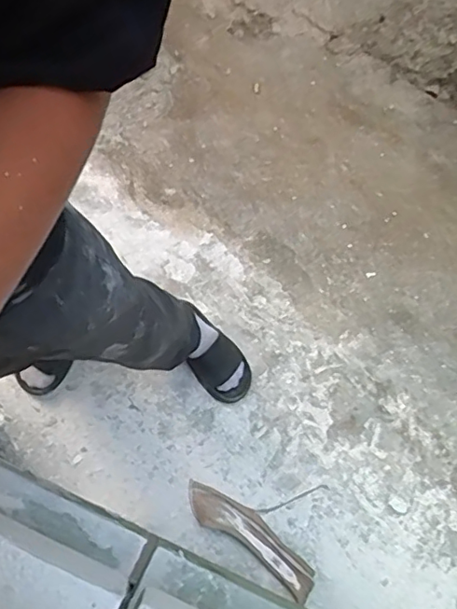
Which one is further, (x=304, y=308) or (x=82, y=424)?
(x=304, y=308)

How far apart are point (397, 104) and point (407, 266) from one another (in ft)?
1.437

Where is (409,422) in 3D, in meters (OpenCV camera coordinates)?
(0.443, 0.287, 1.357)

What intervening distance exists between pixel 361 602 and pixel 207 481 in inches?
16.77

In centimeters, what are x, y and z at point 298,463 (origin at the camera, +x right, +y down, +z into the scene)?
(16.5, 37.5, 130.1)

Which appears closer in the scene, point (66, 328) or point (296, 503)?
point (66, 328)

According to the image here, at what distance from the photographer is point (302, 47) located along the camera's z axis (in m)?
1.533

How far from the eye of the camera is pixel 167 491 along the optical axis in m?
1.259

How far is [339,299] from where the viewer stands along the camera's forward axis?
1.423 m

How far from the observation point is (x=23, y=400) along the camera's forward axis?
1.285 metres

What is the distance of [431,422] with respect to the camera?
53.45 inches

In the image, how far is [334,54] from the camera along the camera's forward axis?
1525 millimetres

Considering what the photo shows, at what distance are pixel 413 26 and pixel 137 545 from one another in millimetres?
1440

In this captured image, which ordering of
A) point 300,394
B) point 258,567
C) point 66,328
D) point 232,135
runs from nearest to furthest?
1. point 66,328
2. point 258,567
3. point 300,394
4. point 232,135

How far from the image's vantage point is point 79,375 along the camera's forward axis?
1.309 m

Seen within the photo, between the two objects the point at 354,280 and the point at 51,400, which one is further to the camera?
the point at 354,280

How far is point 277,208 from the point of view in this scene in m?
1.465

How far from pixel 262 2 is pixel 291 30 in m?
0.110

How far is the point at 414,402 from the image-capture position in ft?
4.482

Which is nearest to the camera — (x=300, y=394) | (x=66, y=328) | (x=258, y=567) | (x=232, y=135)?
(x=66, y=328)

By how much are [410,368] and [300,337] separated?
283 millimetres

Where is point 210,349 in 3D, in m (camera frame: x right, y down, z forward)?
(-0.043, 0.107, 1.327)

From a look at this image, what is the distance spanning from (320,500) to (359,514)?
0.318 ft
